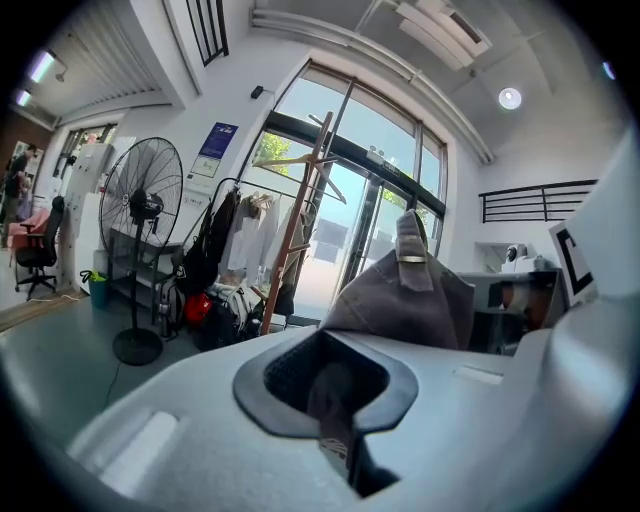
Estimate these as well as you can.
What's the z-distance of the coat rack at (299,210) from the camera?
Answer: The coat rack at (299,210) sits about 0.56 metres away.
Please report the distance between the lens and the point at (447,217).
Answer: Maybe 2.49 metres.
Depth of the point at (401,151) minus depth of the point at (330,201)?
Answer: It's 0.29 metres farther away.
Camera distance of the point at (355,248)?
Answer: Roughly 2.03 metres from the viewpoint.
